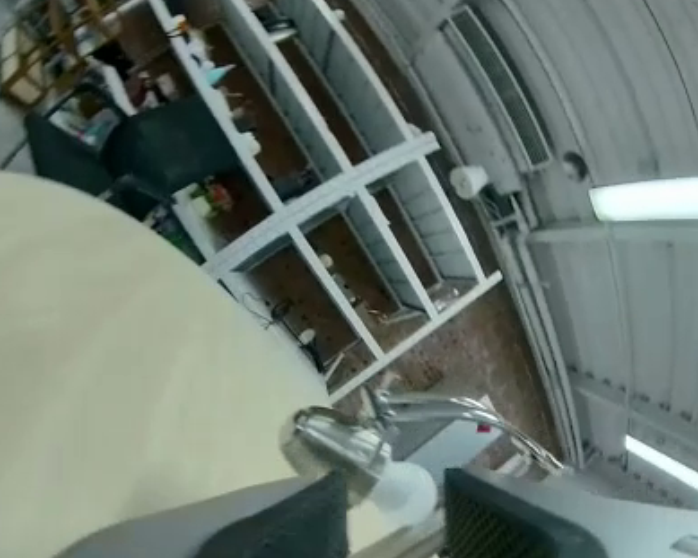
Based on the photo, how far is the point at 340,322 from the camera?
201.2cm

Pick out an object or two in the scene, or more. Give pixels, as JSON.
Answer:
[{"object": "white bulb", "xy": [399, 487]}]

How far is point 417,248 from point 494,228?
0.688 meters

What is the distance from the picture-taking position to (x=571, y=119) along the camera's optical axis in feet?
4.123

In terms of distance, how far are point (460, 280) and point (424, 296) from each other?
0.486 metres

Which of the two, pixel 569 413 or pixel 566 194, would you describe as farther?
pixel 569 413

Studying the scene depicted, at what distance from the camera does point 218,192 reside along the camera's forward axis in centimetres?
149.2

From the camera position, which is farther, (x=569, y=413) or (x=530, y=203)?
(x=569, y=413)

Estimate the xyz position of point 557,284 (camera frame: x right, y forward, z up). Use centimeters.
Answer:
(192.9, 210.7, 3.3)

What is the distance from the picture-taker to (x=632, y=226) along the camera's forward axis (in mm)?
1091

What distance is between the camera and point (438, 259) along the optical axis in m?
1.980

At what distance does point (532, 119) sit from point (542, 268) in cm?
139.2

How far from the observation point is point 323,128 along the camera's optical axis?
1.384 metres

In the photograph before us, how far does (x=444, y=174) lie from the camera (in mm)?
2167

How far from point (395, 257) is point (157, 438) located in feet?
4.571

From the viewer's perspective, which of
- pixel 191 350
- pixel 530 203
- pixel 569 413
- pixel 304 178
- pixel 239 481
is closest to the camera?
pixel 239 481

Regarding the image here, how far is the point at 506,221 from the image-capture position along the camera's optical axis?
1.910 metres

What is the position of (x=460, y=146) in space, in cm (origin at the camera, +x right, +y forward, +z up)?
(83.7, 200.2, 108.8)
